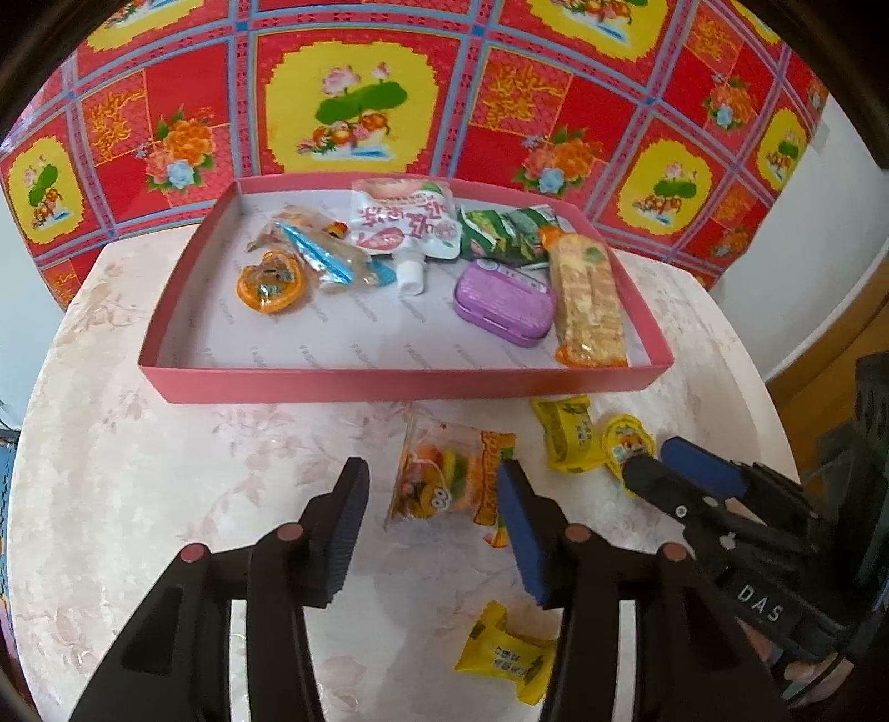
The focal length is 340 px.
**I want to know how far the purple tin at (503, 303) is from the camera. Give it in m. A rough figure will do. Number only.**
0.18

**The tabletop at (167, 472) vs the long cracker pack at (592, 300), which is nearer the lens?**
tabletop

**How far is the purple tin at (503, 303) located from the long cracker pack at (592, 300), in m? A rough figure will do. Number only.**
0.06

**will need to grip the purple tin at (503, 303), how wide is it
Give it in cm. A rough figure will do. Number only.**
6

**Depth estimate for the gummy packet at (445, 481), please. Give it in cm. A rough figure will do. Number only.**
12

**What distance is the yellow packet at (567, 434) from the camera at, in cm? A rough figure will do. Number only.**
14

